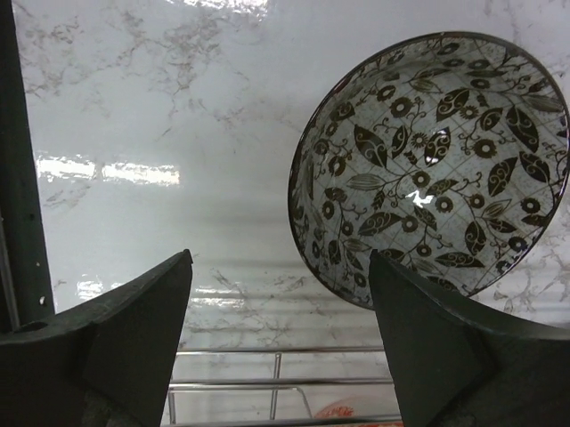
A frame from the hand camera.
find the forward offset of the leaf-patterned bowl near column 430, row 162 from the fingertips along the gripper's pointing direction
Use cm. around 5.7 centimeters
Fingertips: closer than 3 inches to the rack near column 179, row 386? no
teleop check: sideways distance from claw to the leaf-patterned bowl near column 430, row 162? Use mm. right 79 millimeters
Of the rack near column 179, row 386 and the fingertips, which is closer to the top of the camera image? the fingertips
